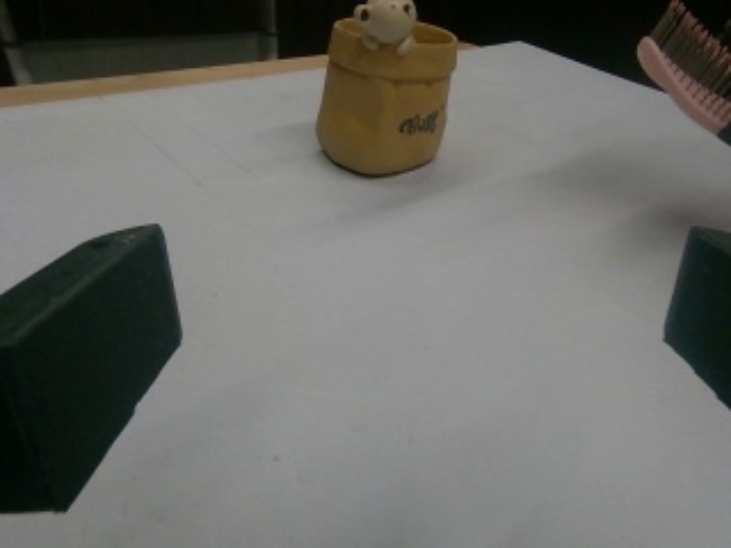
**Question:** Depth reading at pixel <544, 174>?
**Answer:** Approximately 34.0 cm.

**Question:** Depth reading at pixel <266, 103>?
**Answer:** Approximately 39.3 cm.

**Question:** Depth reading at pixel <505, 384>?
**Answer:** Approximately 18.6 cm.

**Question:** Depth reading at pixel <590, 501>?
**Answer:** Approximately 15.0 cm.

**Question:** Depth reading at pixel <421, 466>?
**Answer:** Approximately 15.6 cm.

